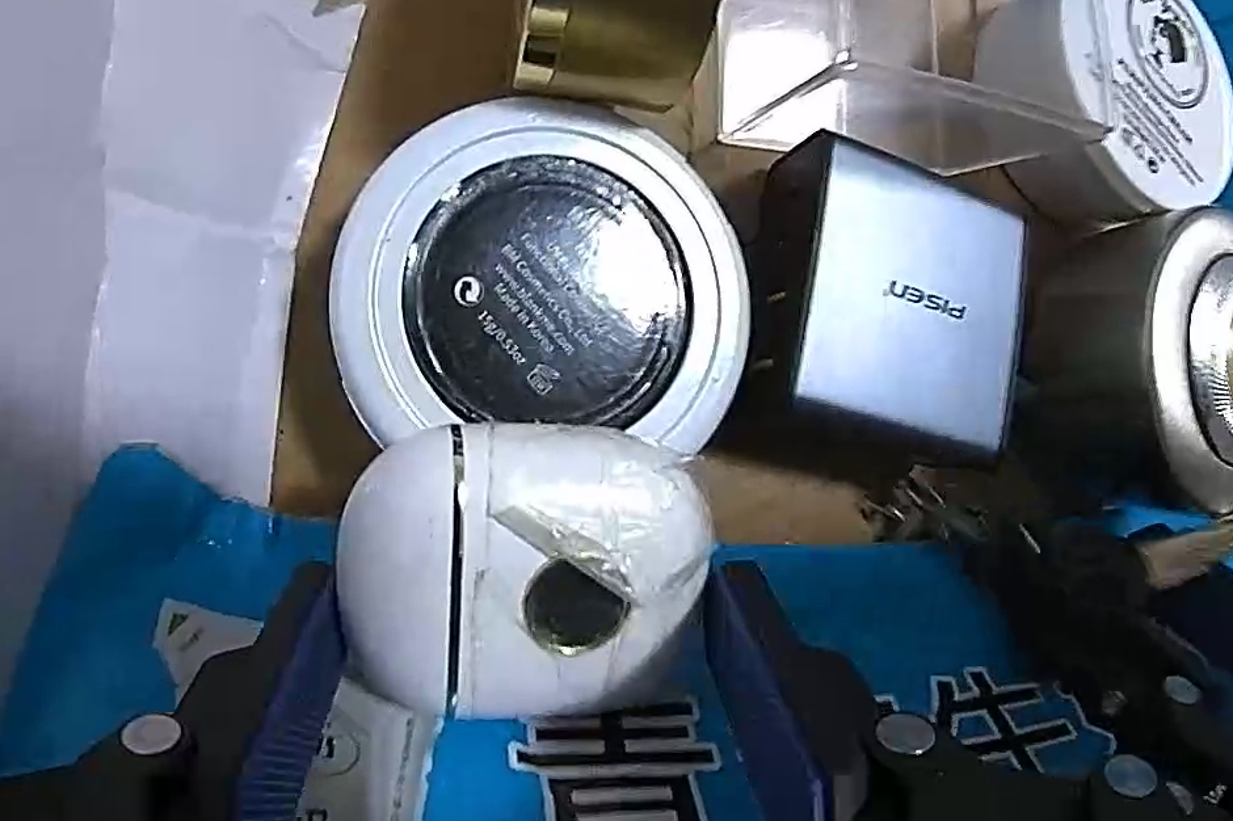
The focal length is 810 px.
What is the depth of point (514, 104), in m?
0.13
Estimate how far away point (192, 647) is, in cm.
11.9
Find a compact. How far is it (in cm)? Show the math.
Position in the image: (533, 259)
Edges: (333, 267), (744, 280)
Size in the image = √((744 - 333)² + (280 - 267)²) = 411 px
Actual size ≈ 7.1 cm
Depth = focal length · actual size / size in the image = 810 · 7.1 / 411 = 14.0 cm
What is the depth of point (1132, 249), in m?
0.13
